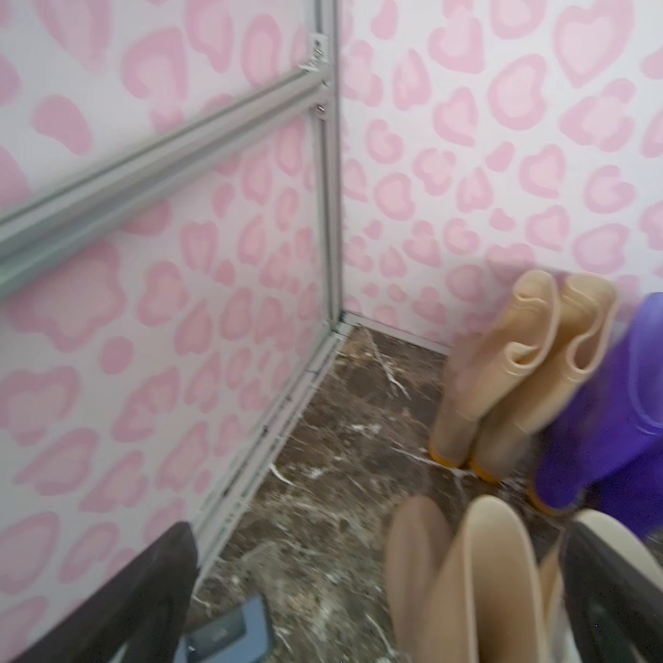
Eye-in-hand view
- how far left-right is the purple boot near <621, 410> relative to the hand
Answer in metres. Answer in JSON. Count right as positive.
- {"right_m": 0.21}
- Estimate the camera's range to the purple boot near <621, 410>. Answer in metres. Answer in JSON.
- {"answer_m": 0.32}
